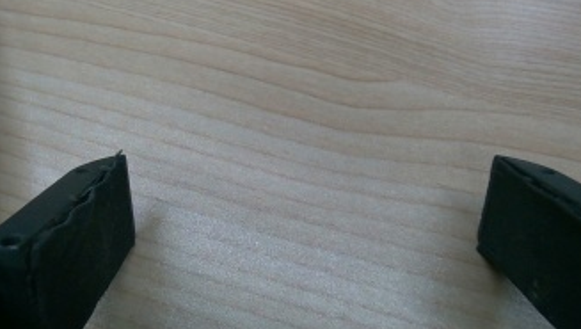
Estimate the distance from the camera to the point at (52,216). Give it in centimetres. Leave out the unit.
6.0
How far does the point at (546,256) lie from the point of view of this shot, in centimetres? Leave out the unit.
7.3
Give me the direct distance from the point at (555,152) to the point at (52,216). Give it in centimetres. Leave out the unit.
13.4
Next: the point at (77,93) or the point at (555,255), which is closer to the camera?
point at (555,255)
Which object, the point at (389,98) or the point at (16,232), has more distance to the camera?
point at (389,98)
